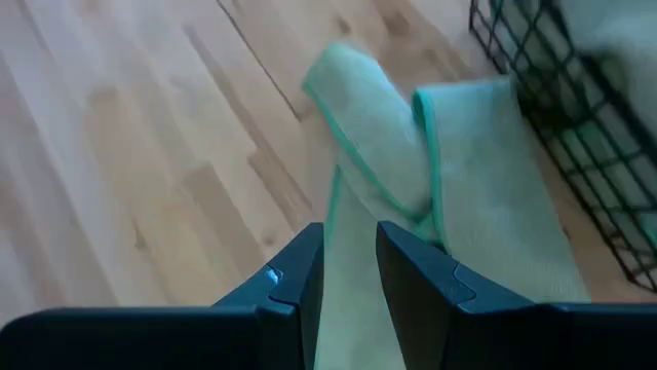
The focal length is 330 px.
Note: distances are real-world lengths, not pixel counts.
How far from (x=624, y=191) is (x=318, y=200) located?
0.199 m

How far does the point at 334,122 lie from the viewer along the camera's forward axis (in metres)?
0.256

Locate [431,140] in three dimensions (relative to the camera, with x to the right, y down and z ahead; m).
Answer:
(0.067, -0.028, 0.215)

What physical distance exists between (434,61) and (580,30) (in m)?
0.148

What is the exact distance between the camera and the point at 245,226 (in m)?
0.287

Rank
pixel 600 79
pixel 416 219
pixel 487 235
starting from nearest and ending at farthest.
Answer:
pixel 600 79 < pixel 487 235 < pixel 416 219

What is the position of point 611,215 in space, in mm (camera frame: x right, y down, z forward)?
(189, 21, 220)

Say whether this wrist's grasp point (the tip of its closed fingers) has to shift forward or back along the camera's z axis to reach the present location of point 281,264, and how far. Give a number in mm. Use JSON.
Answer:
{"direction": "back", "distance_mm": 35}

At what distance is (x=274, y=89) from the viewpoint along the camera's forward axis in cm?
30.4

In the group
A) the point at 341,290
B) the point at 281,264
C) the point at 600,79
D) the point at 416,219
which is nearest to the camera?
the point at 281,264

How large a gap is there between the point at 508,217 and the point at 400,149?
0.253 feet

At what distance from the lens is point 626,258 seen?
0.793ft

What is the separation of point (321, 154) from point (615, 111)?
193 millimetres

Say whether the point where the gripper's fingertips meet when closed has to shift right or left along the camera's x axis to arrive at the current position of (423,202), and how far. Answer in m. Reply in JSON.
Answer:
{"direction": "right", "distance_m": 0.052}

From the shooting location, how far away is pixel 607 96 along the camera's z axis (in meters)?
0.151

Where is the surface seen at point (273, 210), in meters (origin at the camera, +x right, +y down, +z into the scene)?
(-0.045, 0.023, 0.286)

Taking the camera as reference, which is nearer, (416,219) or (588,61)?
(588,61)

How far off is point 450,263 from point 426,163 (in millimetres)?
148

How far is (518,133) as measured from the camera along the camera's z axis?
228 mm

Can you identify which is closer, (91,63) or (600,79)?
(600,79)

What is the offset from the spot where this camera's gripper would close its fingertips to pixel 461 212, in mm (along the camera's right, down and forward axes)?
(72, -1, 95)

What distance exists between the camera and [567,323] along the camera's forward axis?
1.42 inches

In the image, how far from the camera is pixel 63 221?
0.315m

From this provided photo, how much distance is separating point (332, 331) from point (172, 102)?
251 mm

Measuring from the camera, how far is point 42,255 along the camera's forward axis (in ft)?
1.028

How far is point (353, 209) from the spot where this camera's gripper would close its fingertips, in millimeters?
162
